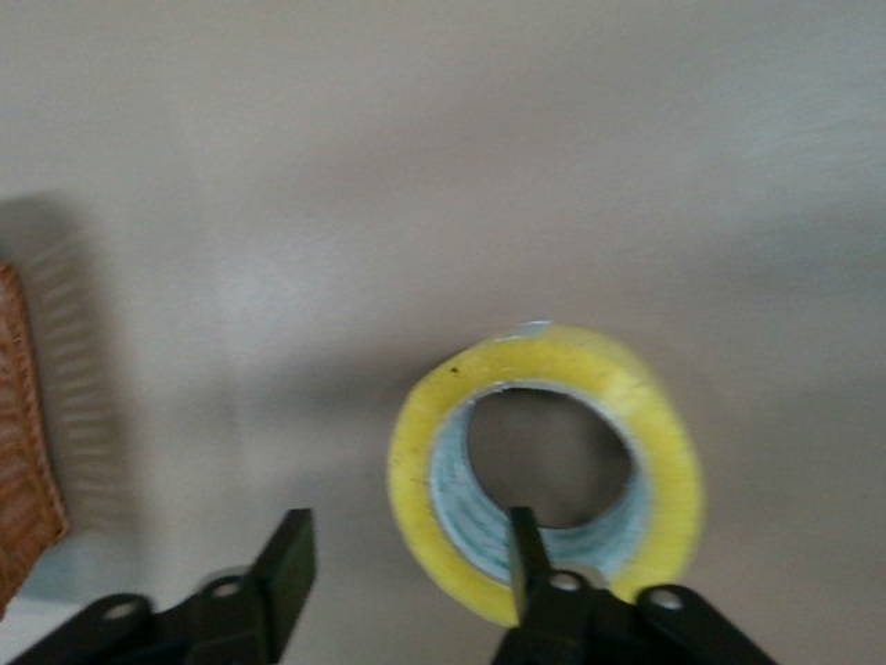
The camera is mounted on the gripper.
The distance separating the yellow tape roll at (638, 543) from the fingertips is 8.1 cm.
